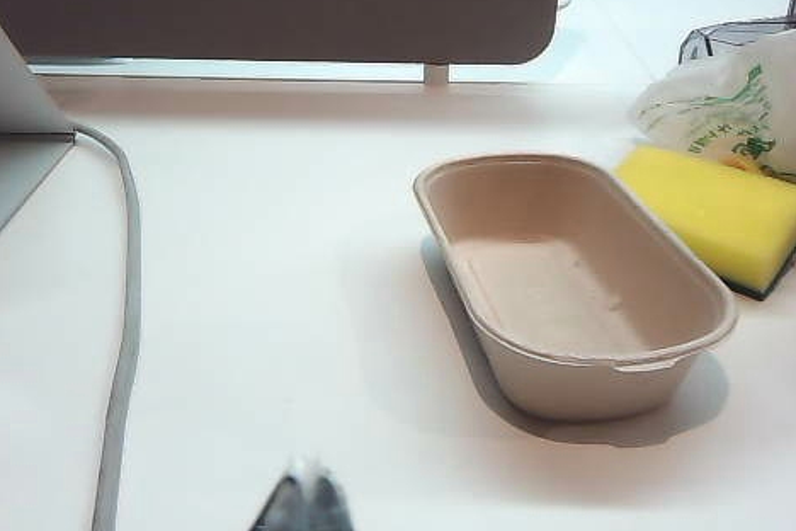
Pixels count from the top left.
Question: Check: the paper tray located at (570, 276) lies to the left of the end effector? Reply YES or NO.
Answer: NO

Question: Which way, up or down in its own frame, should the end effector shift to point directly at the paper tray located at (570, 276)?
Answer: Down.

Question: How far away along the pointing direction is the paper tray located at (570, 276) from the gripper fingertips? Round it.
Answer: About 27 centimetres.

